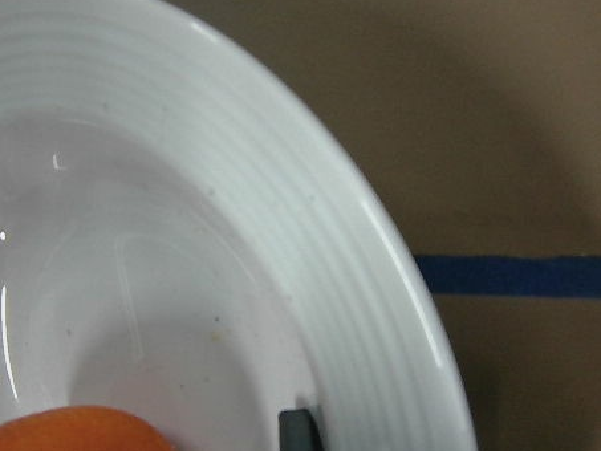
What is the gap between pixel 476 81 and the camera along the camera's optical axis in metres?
0.146

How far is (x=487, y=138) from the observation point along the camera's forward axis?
147mm

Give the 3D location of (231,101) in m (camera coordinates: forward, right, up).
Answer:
(0.133, -0.015, 0.027)

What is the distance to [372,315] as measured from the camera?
0.123 metres

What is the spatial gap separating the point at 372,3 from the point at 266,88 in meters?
0.044

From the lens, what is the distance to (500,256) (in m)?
0.148

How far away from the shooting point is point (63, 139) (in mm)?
162

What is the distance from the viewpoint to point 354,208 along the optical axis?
0.123 meters

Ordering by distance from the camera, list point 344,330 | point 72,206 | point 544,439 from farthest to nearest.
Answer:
point 72,206, point 544,439, point 344,330

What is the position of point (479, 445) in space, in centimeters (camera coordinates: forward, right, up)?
(15.4, 4.4, -5.4)

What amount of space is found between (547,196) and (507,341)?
0.117ft

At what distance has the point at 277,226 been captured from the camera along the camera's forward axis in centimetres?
13.1

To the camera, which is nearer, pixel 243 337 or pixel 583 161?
pixel 583 161

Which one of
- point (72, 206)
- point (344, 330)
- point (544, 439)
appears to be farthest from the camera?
point (72, 206)

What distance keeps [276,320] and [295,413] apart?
0.077 feet

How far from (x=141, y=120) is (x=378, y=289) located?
69 mm

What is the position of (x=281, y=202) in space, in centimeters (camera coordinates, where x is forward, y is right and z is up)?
(13.0, -0.4, 0.5)

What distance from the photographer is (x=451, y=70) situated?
148 mm

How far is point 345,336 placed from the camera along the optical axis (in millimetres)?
127

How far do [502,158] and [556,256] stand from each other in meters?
0.026

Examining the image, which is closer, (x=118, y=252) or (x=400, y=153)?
(x=400, y=153)

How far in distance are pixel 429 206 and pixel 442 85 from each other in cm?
2.9
